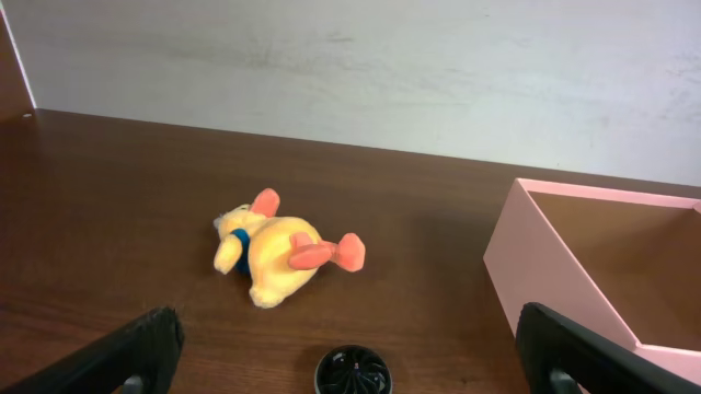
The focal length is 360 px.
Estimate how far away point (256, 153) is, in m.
0.556
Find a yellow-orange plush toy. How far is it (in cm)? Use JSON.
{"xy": [276, 250], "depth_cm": 29.4}
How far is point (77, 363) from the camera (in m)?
0.063
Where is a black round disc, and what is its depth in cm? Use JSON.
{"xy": [352, 370], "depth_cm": 24.1}
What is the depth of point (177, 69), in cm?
56.8
